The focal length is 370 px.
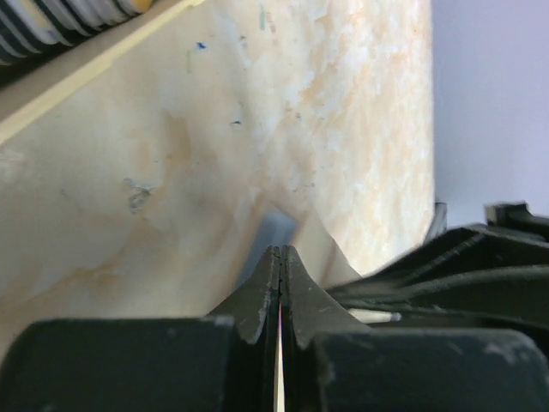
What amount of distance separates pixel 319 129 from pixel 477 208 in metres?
0.486

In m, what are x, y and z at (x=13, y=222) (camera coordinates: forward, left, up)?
(0.093, 0.066, -0.004)

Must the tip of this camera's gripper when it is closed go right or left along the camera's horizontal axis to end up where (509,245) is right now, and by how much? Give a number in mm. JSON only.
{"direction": "right", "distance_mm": 94}

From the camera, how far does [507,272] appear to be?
12.8 centimetres

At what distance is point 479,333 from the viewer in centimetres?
3.2

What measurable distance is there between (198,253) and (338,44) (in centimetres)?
16.7

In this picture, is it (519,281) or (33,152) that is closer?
(33,152)

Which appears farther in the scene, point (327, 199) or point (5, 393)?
point (327, 199)

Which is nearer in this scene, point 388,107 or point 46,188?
point 46,188

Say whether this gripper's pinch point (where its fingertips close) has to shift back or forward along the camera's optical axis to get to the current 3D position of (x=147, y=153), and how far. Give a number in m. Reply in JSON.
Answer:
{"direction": "back", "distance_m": 0.024}

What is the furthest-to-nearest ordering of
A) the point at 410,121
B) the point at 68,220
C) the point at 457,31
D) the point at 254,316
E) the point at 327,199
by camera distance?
the point at 457,31, the point at 410,121, the point at 327,199, the point at 68,220, the point at 254,316

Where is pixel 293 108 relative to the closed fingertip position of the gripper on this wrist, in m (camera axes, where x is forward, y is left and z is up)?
(0.050, -0.008, 0.072)

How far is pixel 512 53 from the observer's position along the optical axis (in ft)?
1.545

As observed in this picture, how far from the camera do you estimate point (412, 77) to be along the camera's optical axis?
39.0 centimetres

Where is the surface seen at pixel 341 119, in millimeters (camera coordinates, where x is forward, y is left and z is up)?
(252, -46, 59)

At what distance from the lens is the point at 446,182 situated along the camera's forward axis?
0.605 m

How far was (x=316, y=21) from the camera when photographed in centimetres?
21.0

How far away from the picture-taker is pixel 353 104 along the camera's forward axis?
0.267 meters

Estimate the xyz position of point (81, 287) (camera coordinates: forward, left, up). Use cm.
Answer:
(11.0, 5.7, -2.4)

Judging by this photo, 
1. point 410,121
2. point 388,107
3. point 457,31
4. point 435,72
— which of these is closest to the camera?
point 388,107

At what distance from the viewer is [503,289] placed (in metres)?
0.129

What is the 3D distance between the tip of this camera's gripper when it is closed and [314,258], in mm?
85

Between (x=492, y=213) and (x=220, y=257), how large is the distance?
13.4 cm

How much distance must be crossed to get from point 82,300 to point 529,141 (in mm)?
590

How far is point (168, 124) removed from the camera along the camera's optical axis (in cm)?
13.1

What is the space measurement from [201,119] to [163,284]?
6.4 centimetres

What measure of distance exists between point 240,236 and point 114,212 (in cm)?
6.5
